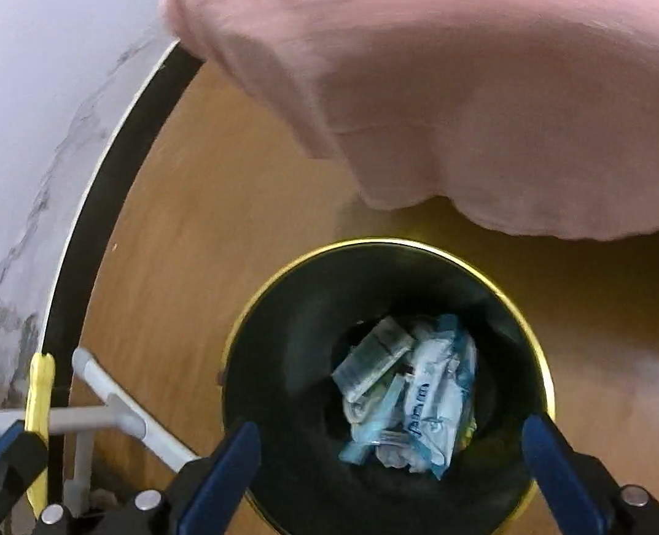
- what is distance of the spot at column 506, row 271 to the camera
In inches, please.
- Approx. 16.9 inches
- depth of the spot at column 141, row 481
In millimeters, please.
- Approx. 577 millimeters
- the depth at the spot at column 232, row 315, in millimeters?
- Approx. 568 millimeters
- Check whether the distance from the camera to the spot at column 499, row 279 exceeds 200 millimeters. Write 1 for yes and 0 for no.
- 1
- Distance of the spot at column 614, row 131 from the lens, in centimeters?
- Approx. 12.5 centimeters
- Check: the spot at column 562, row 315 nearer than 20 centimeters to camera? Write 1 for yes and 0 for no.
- 0
